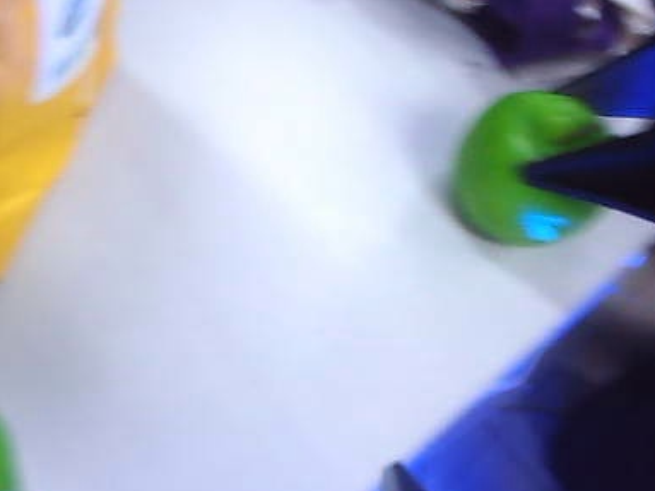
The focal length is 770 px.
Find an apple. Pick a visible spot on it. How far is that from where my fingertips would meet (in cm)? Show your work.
Where the fingertips would meet: at (154, 474), depth ≈ 9.5 cm
Apple: at (525, 127), depth ≈ 39.3 cm
Forward = object depth − fingertip depth = 39.3 − 9.5 = 29.8 cm
Right of the fingertips ≈ 15.9 cm
Down from the fingertips ≈ -5.6 cm
Straight-line distance = √(forward² + right² + down²) = √(29.8² + 15.9² + (-5.6)²) = 34.2 cm
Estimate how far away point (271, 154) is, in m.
0.42
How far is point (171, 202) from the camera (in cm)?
38.9
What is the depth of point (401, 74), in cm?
49.2
